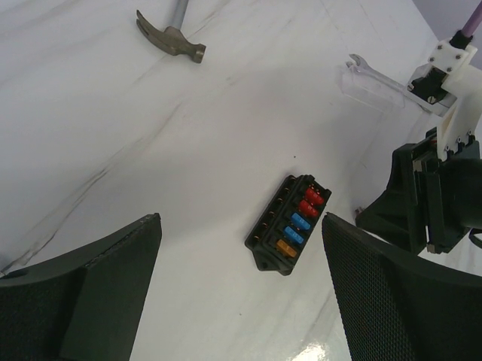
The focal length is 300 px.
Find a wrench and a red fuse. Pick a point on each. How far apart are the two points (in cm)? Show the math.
Wrench: pixel (360, 65), depth ≈ 43.7 cm
Red fuse: pixel (306, 210), depth ≈ 27.5 cm
Difference in the image plane ≈ 23.1 cm
Depth difference = 43.7 − 27.5 = 16.2 cm
Distance = √(difference in the image plane² + depth difference²) = √(23.1² + 16.2²) = 28.2 cm
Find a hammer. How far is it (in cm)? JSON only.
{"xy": [169, 40], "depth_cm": 31.1}
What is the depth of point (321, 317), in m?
0.282
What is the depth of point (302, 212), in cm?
28.2
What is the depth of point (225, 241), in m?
0.274
